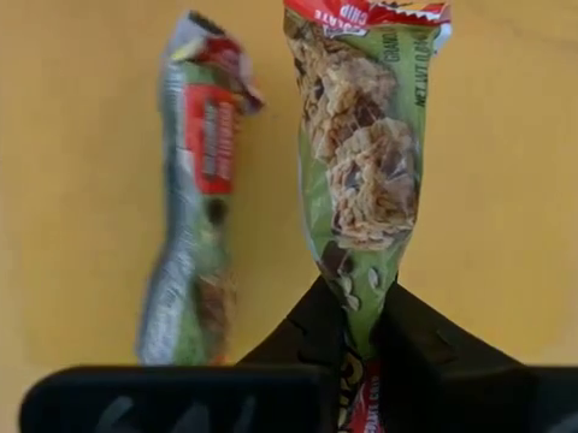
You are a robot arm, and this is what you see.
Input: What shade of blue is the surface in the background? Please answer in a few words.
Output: It is yellow-orange, not blue.
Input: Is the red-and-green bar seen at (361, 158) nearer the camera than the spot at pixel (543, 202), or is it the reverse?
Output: The red-and-green bar seen at (361, 158).
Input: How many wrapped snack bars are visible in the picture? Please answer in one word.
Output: Two
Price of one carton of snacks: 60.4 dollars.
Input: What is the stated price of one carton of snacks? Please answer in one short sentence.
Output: The stated price is 60.4 dollars.
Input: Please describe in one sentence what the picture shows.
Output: A black gripper is positioned at one of two wrapped granola bars, with a yellow-orange surface in the background.
